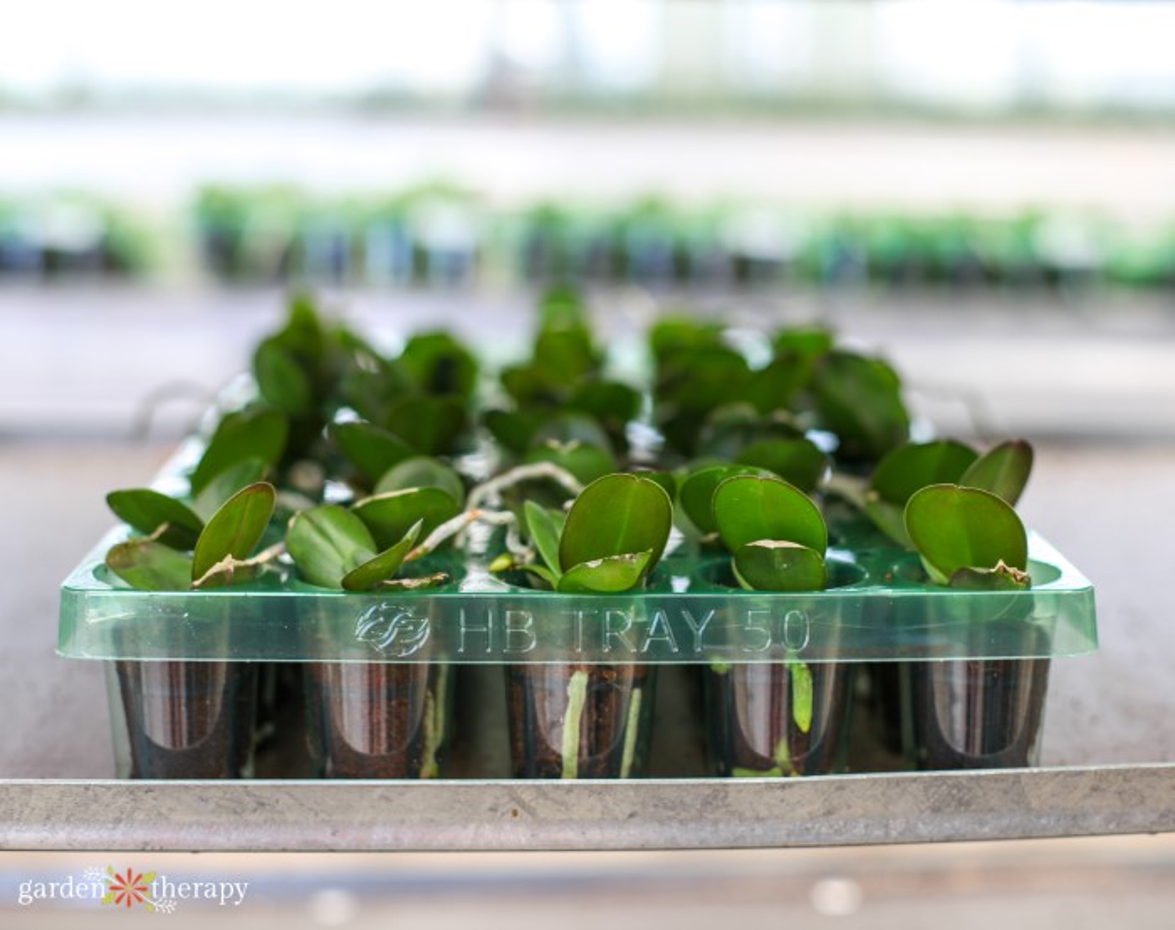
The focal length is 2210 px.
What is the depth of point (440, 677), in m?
0.62
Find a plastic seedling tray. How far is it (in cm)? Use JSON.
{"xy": [579, 668], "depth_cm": 60.4}
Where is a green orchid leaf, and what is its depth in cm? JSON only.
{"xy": [767, 514], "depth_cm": 60.3}
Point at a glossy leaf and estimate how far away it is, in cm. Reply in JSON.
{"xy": [964, 531], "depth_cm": 60.7}
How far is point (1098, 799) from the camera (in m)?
0.60
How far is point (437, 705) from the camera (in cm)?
62.1
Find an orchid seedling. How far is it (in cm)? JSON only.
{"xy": [774, 563], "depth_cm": 59.9}
